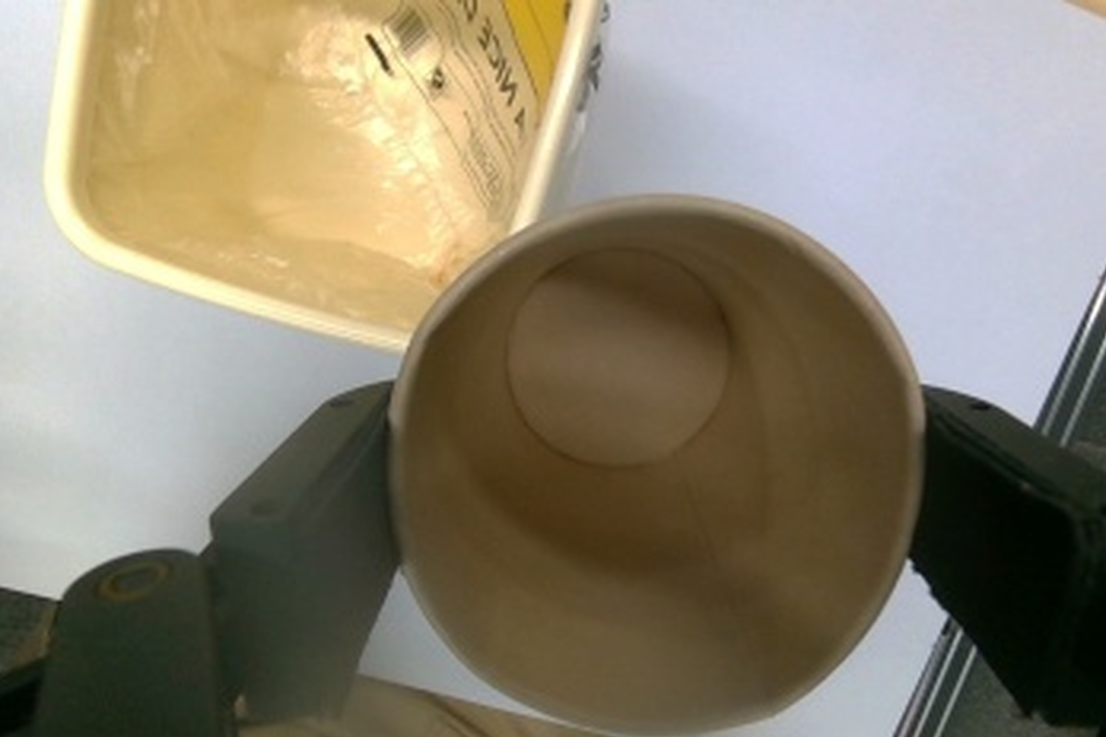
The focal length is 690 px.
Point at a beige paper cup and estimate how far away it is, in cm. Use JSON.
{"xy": [659, 420], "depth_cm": 16.4}
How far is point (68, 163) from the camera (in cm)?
22.4
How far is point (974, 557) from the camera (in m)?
0.078
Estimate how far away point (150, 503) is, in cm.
39.6
